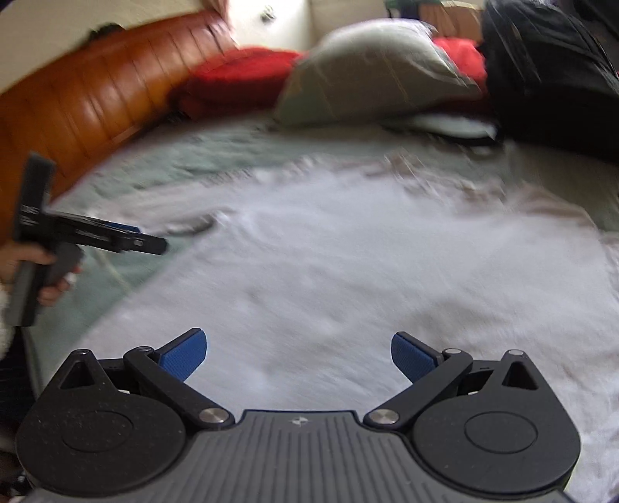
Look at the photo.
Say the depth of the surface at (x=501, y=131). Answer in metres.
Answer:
0.378 m
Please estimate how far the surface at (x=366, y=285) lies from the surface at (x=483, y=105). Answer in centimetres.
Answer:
49.1 cm
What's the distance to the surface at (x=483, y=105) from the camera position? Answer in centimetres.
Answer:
41.1 cm
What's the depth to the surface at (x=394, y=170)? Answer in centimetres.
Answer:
33.5 cm
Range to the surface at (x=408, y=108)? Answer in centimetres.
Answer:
46.8 cm
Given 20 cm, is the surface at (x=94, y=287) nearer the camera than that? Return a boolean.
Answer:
false
